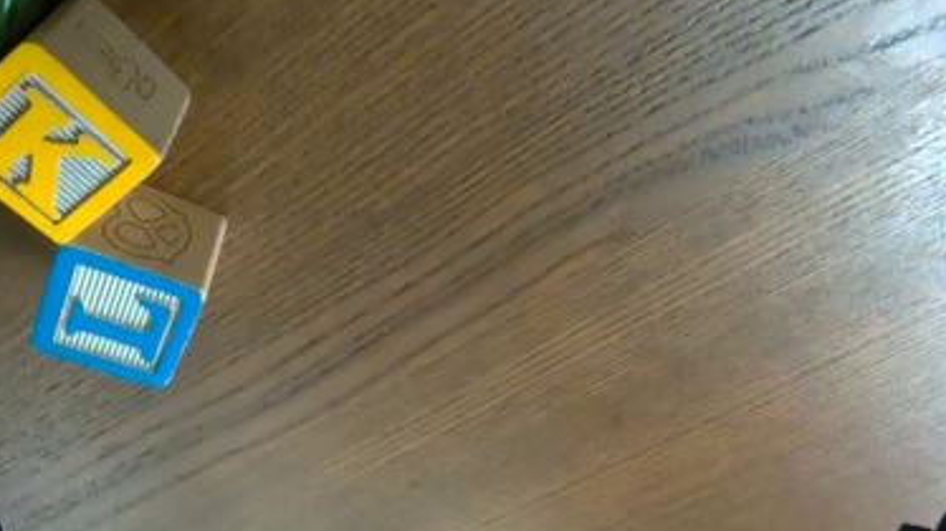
- Before I pick it up, is the blue-faced cube seen at x=125, y=299 wider than 5 cm? True or false?
- false
